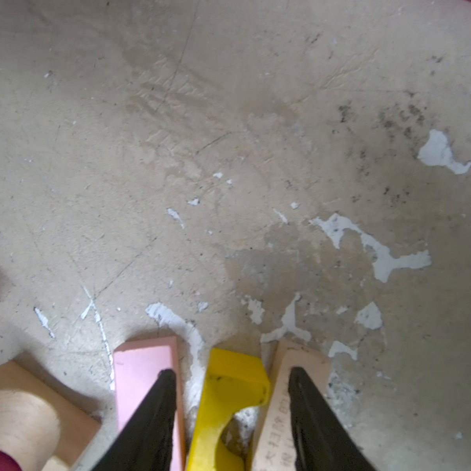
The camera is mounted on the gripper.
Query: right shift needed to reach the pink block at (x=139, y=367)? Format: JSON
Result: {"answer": false}
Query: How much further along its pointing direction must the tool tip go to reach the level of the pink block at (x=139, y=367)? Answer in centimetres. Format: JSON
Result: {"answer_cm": 2.7}
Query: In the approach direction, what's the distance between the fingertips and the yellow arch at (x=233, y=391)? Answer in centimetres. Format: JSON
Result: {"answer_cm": 1.4}
